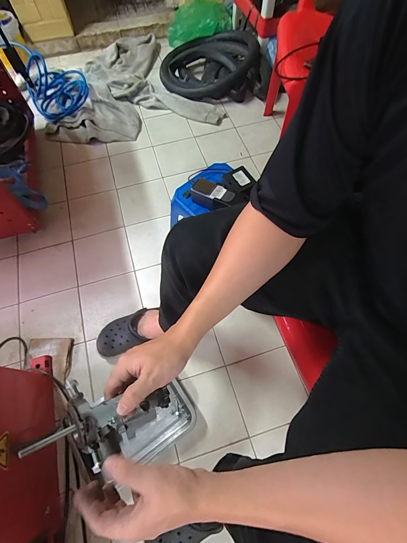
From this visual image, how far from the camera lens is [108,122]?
1394 millimetres

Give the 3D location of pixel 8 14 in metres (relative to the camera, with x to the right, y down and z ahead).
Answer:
(-1.092, -1.439, 1.565)

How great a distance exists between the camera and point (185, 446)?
2.442 ft

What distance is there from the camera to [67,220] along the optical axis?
1.113 m

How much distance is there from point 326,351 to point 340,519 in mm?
285

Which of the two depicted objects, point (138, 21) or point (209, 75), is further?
point (138, 21)

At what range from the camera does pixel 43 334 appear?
3.012ft

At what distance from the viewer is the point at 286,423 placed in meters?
0.786

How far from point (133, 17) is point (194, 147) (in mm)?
1278

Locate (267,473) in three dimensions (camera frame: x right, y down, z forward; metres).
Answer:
(0.067, 0.212, 0.290)

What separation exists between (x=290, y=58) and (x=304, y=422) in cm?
103.6

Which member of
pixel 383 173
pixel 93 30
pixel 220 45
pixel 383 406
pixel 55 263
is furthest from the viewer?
pixel 93 30

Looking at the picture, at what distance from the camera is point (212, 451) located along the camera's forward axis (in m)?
0.759

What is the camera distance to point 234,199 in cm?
75.0

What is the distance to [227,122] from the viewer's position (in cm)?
139.2

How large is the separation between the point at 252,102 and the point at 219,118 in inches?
9.26

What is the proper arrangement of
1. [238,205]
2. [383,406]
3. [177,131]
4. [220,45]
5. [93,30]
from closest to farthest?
1. [383,406]
2. [238,205]
3. [177,131]
4. [220,45]
5. [93,30]

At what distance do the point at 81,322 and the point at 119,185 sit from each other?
0.599 metres

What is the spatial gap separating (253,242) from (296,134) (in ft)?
0.435

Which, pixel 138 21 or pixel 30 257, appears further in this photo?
pixel 138 21

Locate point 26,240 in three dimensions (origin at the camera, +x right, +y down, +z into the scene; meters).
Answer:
(-0.684, -0.118, 1.078)

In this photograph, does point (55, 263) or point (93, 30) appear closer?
point (55, 263)

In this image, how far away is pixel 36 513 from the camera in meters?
0.657
